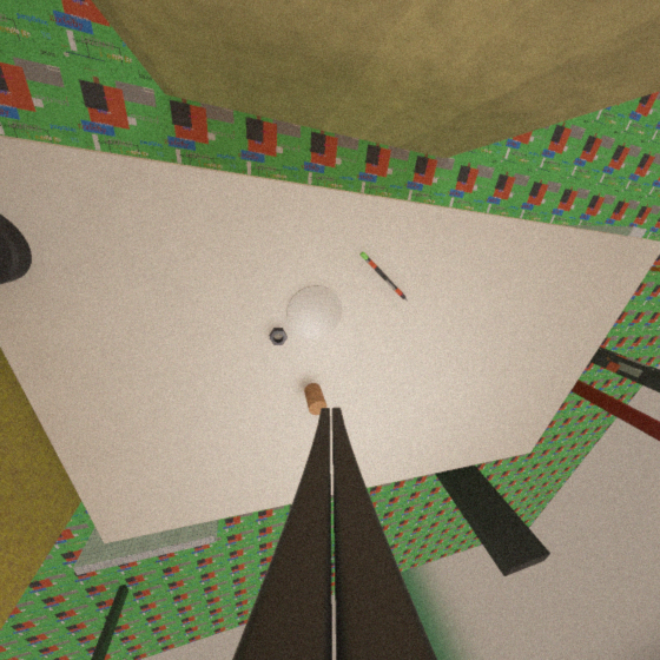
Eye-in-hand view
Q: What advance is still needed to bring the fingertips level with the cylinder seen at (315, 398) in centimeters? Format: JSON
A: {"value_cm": 24}
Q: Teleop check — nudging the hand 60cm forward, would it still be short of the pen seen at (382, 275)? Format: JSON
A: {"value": false}
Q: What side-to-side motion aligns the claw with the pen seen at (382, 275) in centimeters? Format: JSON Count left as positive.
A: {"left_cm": -9}
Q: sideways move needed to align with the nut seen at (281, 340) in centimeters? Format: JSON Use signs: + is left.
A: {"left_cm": 8}
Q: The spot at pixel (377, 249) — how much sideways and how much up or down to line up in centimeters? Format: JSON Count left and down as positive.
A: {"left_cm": -8, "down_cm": -9}
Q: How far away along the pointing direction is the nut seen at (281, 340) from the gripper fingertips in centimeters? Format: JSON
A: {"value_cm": 25}
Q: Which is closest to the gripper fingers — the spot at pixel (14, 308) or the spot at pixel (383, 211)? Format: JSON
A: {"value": "spot at pixel (383, 211)"}
